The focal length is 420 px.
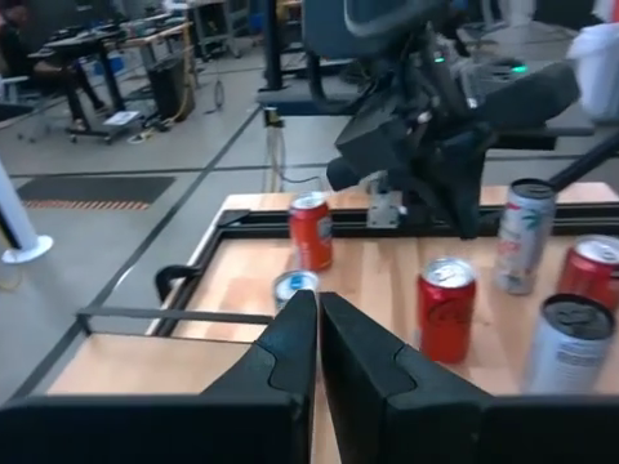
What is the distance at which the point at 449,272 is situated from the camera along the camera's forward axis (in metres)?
0.472

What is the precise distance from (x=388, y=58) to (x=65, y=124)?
207.33 inches

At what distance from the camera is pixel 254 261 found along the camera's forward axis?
0.736 m

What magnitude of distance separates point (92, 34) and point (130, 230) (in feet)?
7.952

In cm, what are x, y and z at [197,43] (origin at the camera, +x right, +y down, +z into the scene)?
(-154.0, -260.1, 564.6)

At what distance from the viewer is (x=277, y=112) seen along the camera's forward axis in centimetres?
115.2

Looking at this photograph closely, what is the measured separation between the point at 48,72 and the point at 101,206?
1892mm

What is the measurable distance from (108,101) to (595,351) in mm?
5279

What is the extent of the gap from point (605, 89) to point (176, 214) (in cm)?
306.8

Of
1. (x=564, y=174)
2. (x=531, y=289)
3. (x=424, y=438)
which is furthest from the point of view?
(x=564, y=174)

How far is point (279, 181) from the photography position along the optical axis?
1365 millimetres

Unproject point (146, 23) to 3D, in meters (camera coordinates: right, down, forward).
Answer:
(-1.747, -2.230, 4.340)

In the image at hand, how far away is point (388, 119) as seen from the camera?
266 millimetres

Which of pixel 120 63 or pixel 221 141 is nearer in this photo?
pixel 221 141

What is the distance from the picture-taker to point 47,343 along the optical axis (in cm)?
178.0

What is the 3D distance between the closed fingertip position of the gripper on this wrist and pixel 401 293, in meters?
0.544

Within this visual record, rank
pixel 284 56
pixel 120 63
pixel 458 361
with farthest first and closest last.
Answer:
pixel 120 63 > pixel 284 56 > pixel 458 361

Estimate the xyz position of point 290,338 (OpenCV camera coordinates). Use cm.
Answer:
(-0.4, 1.9, 7.5)

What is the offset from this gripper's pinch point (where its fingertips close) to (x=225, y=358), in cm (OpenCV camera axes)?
(-7.7, 9.3, 25.7)

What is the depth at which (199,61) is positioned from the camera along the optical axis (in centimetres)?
590.1

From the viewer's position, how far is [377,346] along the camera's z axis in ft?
0.242

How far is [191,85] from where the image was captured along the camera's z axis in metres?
4.431

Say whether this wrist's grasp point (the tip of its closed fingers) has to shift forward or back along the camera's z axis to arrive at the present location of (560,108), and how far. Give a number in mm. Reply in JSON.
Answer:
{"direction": "forward", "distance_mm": 148}

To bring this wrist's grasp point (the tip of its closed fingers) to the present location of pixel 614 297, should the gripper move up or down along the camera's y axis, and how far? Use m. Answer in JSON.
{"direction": "down", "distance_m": 0.052}

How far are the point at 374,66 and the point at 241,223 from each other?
0.568 m

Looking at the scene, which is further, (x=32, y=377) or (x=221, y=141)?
(x=221, y=141)

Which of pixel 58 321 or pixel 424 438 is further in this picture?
pixel 58 321
